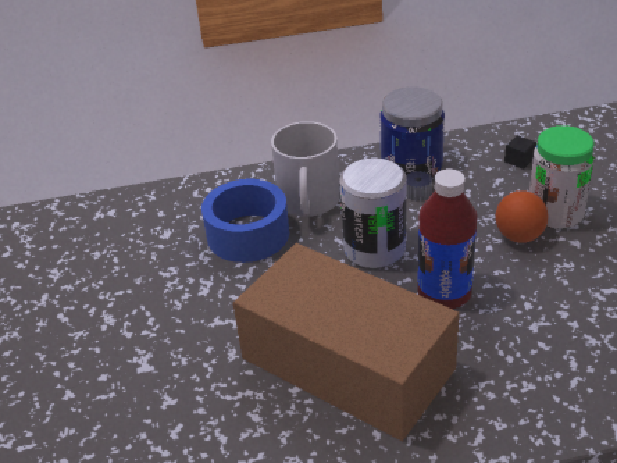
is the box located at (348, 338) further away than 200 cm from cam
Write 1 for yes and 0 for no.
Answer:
0
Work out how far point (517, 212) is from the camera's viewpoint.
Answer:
97.7 cm
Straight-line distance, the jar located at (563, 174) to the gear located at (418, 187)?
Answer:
18.5 cm
